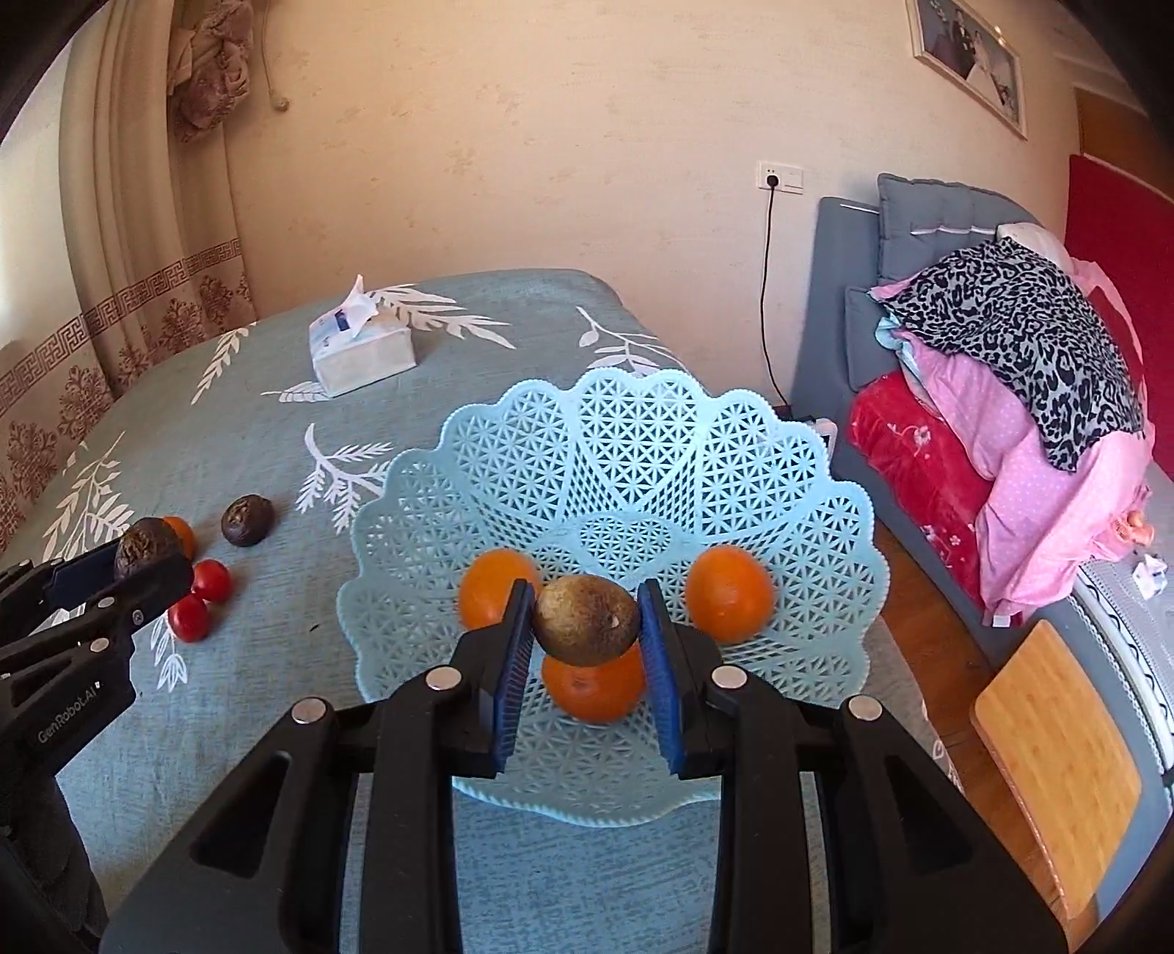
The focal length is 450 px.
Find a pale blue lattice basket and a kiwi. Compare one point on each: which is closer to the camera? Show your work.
Pale blue lattice basket: pixel (617, 475), depth ~ 25.3 cm
Kiwi: pixel (585, 617), depth ~ 10.7 cm
Comparison: 10.7 < 25.3
Closer to the camera: kiwi
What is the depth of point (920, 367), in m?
0.98
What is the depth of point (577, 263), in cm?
113.3
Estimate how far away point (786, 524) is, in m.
0.20
